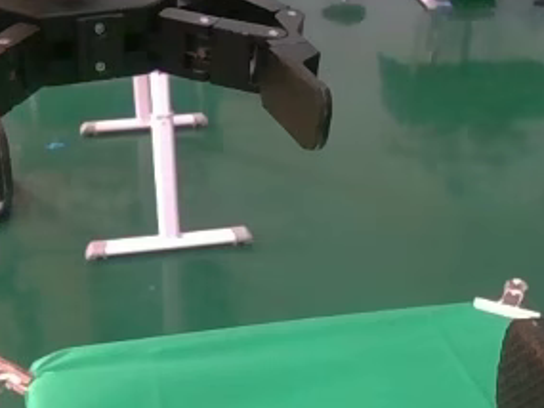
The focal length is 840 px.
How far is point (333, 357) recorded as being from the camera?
91.3 cm

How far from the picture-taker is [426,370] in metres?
0.90

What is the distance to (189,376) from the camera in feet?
2.85

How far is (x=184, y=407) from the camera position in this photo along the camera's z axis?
32.53 inches

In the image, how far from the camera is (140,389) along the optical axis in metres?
0.84

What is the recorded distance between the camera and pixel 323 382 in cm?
87.4
